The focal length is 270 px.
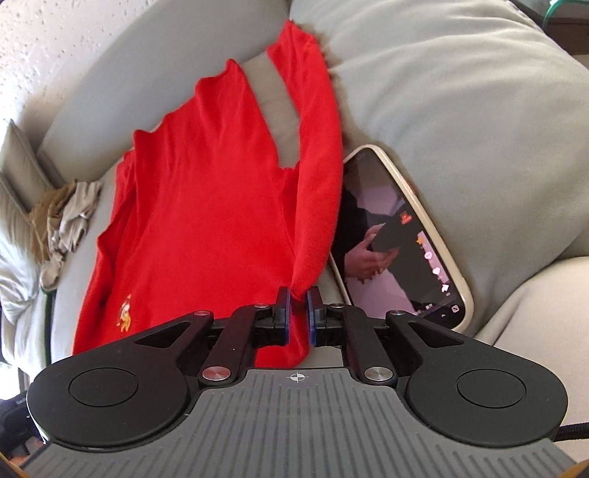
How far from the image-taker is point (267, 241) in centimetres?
24.9

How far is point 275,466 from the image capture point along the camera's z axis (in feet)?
0.11

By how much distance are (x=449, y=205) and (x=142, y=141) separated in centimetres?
57.1

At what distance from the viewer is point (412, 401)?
4.7 centimetres

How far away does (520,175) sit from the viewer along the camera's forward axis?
0.12 metres

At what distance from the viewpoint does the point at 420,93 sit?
182 millimetres

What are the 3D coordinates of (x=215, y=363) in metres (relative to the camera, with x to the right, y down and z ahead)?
(-0.021, 0.032, 0.060)

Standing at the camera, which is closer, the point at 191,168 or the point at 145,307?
the point at 145,307

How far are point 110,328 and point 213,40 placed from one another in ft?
1.84

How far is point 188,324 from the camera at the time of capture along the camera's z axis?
82 millimetres

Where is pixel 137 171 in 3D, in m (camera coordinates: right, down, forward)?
(-0.323, -0.125, 0.457)

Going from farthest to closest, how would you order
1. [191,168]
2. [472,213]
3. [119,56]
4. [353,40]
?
[119,56], [191,168], [353,40], [472,213]

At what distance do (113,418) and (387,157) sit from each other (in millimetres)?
222

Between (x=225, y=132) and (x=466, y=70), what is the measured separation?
327mm

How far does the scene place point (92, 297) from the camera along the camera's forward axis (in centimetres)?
31.8

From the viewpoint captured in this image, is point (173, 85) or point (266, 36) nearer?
point (266, 36)

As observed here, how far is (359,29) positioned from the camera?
0.793ft

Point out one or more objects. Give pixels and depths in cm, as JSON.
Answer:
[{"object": "phone", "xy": [401, 235], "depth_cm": 17.9}]
